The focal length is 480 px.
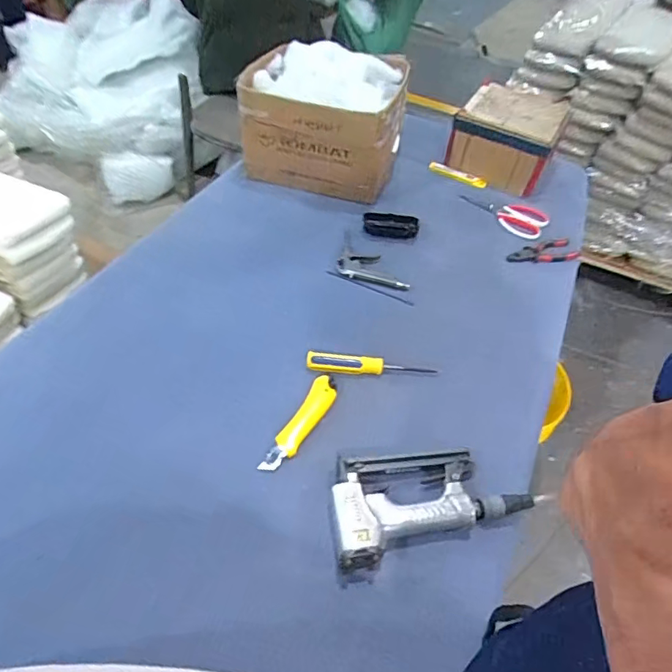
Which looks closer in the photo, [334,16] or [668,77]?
[668,77]

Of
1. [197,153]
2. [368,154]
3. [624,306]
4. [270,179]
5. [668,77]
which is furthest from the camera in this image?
[197,153]

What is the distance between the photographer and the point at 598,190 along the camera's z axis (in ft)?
5.52

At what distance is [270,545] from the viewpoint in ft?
1.83

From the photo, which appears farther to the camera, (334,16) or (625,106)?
(334,16)

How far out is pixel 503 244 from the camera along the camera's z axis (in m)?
0.95

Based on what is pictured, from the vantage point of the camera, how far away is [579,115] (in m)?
1.54

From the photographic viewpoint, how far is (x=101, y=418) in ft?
2.31

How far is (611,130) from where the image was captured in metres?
1.55

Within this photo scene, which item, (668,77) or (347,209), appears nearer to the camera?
(347,209)

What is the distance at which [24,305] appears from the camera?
1.18 meters

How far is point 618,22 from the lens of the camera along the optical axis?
1.38m

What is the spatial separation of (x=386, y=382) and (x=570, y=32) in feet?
4.66

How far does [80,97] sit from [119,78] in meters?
0.24

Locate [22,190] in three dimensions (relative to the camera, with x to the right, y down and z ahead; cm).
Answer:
(-76.9, -35.7, 118.1)

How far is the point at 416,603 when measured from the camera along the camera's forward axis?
0.54 m

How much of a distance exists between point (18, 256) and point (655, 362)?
2065 mm

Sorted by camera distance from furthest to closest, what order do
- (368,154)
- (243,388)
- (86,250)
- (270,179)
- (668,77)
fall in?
(86,250) > (668,77) > (270,179) > (368,154) > (243,388)

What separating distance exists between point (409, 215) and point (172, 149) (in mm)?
1696

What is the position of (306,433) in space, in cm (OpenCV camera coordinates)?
(-4.1, 13.4, 66.2)

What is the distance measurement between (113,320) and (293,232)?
0.36 meters

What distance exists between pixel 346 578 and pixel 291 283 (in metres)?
0.50

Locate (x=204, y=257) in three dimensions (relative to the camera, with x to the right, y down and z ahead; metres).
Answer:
(-0.244, -0.146, 0.890)
